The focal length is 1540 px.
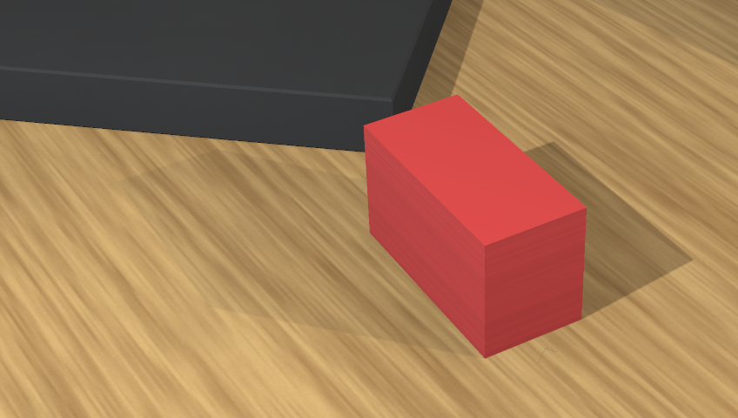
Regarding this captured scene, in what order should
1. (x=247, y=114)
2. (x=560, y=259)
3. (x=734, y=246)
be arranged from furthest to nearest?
(x=247, y=114), (x=734, y=246), (x=560, y=259)

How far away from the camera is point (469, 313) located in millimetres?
398

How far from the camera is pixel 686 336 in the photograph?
15.82 inches

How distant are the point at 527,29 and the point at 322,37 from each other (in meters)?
0.080

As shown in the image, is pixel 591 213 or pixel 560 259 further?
pixel 591 213

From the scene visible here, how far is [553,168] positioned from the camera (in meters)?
0.466

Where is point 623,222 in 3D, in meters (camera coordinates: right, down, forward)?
(0.073, 0.004, 0.443)

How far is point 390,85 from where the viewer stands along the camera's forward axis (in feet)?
1.540

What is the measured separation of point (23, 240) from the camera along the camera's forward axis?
1.473 ft

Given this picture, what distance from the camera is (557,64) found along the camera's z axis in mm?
515

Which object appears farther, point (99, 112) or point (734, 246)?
point (99, 112)

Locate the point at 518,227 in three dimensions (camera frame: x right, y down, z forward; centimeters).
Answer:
(3.7, 0.5, 38.2)

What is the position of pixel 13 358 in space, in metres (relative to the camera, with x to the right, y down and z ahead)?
(-0.094, 0.039, 0.407)

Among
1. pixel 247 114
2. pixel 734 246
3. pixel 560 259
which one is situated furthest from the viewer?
pixel 247 114

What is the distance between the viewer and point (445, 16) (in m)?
0.540

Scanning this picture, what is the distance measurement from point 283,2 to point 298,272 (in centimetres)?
12.1

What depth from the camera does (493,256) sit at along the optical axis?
380 millimetres

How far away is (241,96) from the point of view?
1.557ft

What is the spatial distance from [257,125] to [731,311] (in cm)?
15.8

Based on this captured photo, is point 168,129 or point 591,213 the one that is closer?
point 591,213

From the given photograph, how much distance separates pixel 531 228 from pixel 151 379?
0.105m

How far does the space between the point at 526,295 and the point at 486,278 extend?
0.64 inches

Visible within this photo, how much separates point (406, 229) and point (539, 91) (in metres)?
0.104
